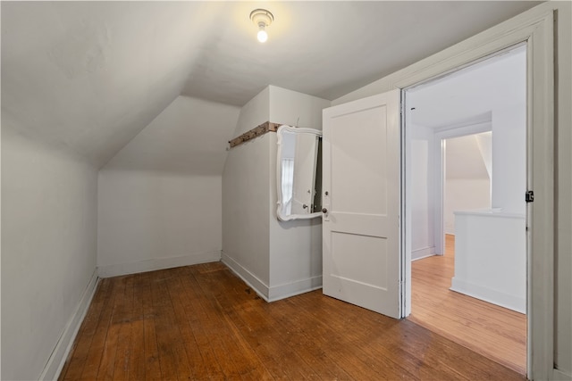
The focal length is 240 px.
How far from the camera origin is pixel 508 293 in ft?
7.91

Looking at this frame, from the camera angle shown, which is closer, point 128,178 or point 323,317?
point 323,317

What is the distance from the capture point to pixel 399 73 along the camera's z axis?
2203 mm

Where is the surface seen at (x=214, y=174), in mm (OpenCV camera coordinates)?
(-1175, -266, 4000)

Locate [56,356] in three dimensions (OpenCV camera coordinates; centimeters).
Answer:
(-145, 105, 153)

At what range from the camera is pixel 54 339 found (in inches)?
60.6

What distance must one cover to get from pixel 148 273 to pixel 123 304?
3.19 feet

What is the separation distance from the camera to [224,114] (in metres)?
3.23

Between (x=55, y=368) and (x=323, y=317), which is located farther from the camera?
(x=323, y=317)

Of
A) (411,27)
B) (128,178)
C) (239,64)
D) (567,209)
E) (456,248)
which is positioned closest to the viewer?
(567,209)

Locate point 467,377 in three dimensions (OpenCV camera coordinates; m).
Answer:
(1.12, 1.16, 1.49)

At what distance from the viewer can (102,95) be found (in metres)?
1.41

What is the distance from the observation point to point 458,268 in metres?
2.79

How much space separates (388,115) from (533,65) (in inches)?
36.2

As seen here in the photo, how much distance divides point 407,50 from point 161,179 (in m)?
3.44

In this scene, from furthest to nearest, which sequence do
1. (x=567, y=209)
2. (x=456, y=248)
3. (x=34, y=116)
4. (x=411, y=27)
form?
1. (x=456, y=248)
2. (x=411, y=27)
3. (x=567, y=209)
4. (x=34, y=116)

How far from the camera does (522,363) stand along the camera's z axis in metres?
1.60

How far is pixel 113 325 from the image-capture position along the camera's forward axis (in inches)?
82.5

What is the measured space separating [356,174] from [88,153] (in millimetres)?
2545

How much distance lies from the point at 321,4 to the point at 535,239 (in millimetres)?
1907

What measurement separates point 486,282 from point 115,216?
4.58 metres

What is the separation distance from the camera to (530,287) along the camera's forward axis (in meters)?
1.49
